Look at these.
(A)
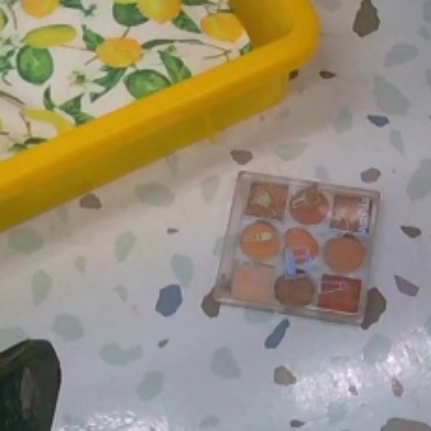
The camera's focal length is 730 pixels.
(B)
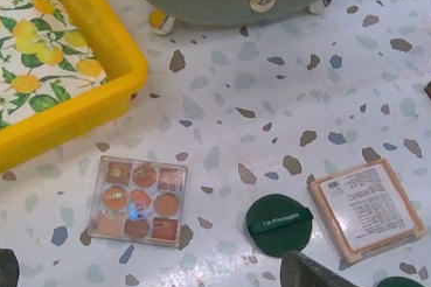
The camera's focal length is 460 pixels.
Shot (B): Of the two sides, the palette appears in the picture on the left.
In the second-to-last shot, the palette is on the right.
